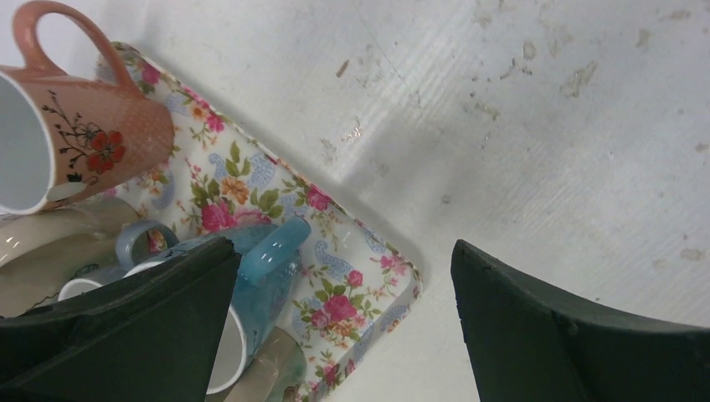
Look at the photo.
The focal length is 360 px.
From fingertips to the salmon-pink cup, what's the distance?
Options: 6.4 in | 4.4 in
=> 6.4 in
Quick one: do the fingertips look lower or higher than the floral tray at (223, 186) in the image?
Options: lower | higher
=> lower
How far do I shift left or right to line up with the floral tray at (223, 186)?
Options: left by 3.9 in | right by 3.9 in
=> left by 3.9 in
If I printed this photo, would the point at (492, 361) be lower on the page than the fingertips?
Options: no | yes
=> yes
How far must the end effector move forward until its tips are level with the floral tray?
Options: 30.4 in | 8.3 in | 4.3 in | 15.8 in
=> 4.3 in
